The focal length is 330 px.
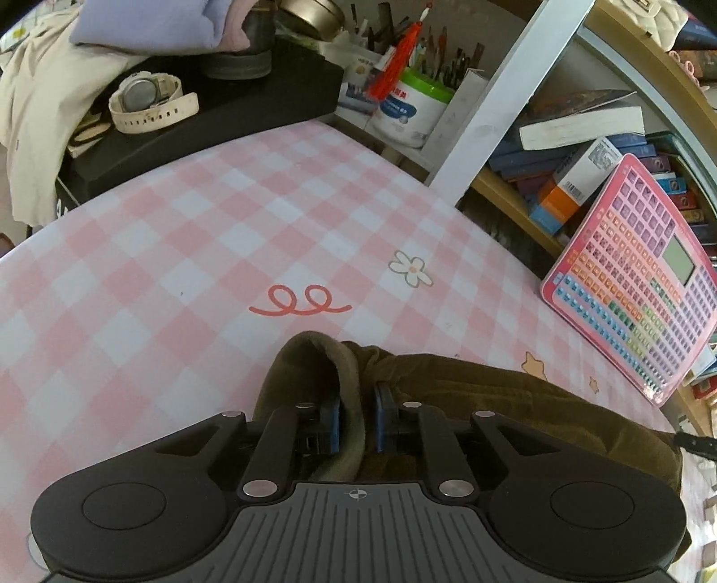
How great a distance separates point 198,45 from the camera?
0.20 metres

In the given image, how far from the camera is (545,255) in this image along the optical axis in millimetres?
399

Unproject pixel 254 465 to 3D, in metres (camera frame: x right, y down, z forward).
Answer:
(-0.024, 0.035, 0.067)

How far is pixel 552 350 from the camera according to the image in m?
0.29

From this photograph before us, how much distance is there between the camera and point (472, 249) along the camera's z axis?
334mm

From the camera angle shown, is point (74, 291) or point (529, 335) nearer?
point (74, 291)

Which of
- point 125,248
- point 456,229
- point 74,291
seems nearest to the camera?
point 74,291

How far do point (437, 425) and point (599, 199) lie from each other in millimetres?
353

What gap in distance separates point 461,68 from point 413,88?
159mm

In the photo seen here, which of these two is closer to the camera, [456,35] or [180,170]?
[180,170]

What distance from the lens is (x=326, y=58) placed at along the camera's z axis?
0.39m

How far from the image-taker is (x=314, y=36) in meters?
0.36

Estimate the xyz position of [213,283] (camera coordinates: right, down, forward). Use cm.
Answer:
(-8.8, -1.6, 18.8)

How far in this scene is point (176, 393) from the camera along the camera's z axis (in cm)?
14.3

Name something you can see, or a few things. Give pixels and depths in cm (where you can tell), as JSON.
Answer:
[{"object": "pink checked tablecloth", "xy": [179, 269], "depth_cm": 18.3}, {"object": "olive-brown garment", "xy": [516, 404]}, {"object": "pink button board", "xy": [637, 287], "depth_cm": 30.5}, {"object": "white watch", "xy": [148, 101], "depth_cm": 21.9}]

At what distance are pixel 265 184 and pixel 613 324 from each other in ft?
1.36

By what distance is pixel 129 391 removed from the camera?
0.13 metres

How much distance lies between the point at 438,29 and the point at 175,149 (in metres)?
0.49
